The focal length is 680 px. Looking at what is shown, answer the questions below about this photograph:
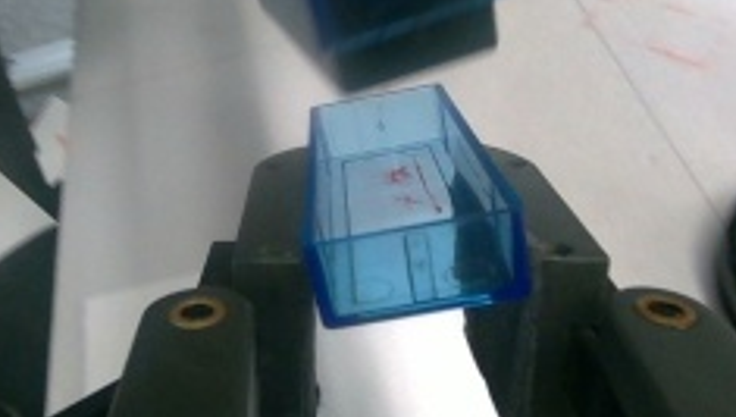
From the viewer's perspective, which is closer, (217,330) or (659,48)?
(217,330)

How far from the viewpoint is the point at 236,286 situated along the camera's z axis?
7.7cm

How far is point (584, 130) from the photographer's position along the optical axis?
22.1 cm

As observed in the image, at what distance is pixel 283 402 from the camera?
0.081 meters

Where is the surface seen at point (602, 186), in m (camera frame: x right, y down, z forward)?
(0.070, -0.007, 0.209)

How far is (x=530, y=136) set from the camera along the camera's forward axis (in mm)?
222

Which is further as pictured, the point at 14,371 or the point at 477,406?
the point at 14,371

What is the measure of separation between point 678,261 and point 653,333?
0.136 m

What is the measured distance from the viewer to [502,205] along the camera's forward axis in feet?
0.254

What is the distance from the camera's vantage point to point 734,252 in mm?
180

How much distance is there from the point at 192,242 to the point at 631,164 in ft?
0.455

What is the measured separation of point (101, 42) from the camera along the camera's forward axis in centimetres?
27.5

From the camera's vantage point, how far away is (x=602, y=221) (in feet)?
0.665

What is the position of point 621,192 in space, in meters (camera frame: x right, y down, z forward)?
(0.075, -0.005, 0.207)

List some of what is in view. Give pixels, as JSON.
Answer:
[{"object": "small clear blue cap", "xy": [414, 205]}]

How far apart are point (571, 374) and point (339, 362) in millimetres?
117

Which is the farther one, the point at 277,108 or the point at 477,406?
the point at 277,108

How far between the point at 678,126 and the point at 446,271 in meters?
0.168
